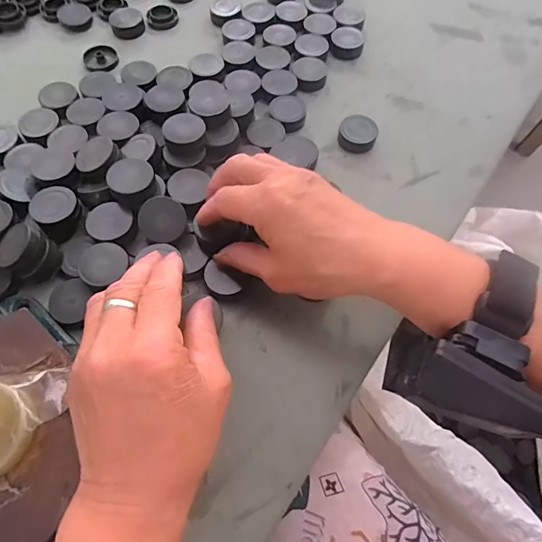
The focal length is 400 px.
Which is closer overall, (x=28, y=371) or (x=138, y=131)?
(x=28, y=371)

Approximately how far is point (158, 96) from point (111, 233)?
5.62 inches

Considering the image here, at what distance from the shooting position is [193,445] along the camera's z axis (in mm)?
176

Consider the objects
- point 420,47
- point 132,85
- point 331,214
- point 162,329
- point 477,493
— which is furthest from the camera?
point 420,47

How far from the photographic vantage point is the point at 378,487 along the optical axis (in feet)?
0.986

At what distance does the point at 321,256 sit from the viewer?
0.710ft

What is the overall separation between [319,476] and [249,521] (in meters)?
0.075

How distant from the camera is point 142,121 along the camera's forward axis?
33.1 centimetres

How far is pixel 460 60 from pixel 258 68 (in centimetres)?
20.2

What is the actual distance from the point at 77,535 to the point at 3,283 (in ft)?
0.606

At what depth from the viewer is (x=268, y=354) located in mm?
272

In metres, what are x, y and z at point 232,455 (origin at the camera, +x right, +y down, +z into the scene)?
(-0.023, 0.113, 0.245)

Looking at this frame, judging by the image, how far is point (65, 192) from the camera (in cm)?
30.1

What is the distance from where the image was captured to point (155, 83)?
1.199 ft

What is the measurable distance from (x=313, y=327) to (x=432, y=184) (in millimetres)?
161

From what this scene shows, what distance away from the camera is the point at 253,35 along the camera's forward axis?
40.3cm

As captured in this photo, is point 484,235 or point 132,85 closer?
point 132,85

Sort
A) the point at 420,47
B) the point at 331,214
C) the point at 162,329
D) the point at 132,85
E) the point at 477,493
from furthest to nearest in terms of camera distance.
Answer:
the point at 420,47 > the point at 132,85 > the point at 477,493 > the point at 331,214 > the point at 162,329

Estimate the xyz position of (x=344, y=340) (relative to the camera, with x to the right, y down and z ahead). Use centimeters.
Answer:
(5.1, 4.8, 28.0)

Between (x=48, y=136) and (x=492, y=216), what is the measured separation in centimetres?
45.0

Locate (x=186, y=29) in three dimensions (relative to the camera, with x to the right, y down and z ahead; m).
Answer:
(-0.088, -0.251, 0.418)

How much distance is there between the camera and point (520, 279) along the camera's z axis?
21.0 centimetres

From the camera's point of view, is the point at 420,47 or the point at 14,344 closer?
the point at 14,344
